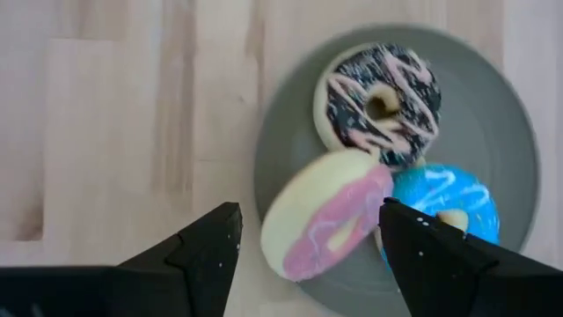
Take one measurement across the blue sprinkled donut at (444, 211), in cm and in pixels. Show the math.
True size ~ 6.7 cm
Edge pixels: (400, 172), (497, 215)
Apparent size = sqrt((497 - 400)**2 + (215 - 172)**2) = 106 px
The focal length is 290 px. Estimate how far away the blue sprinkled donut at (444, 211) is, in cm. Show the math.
Depth = focal length * true size / apparent size = 290 * 6.7 / 106 = 18.3 cm
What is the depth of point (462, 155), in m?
0.21
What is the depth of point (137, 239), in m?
0.19
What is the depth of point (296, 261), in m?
0.14
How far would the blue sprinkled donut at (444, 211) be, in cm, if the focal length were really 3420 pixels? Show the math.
Depth = focal length * true size / apparent size = 3420 * 6.7 / 106 = 216.2 cm
